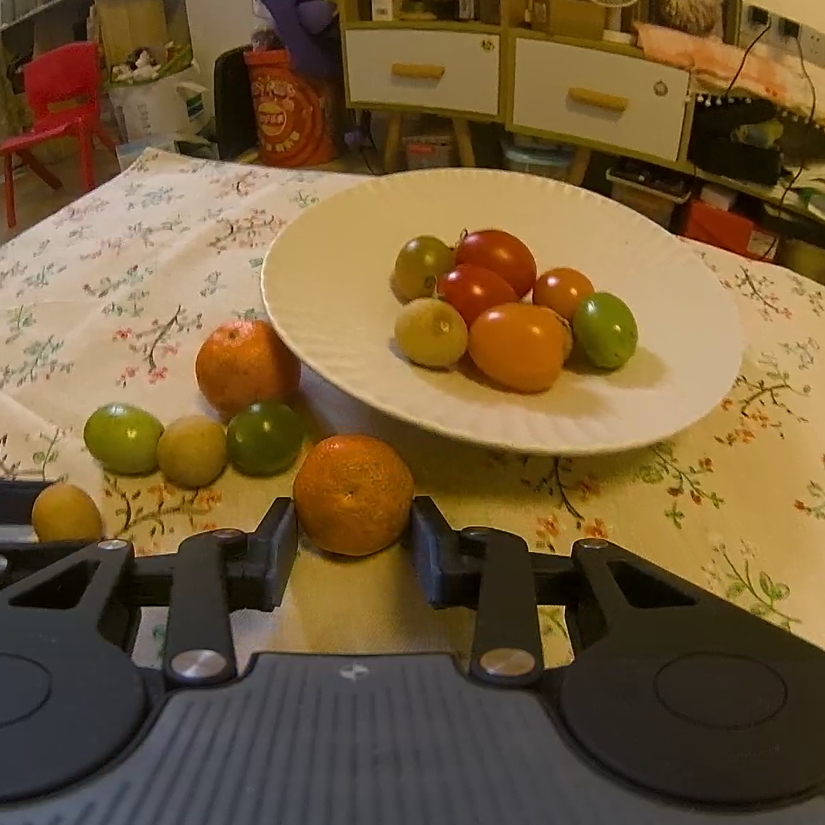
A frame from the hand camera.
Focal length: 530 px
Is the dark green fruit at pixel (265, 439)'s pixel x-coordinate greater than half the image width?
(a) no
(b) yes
a
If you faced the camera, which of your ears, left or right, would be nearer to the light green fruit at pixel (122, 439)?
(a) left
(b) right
b
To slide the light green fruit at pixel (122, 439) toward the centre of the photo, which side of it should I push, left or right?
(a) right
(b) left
b
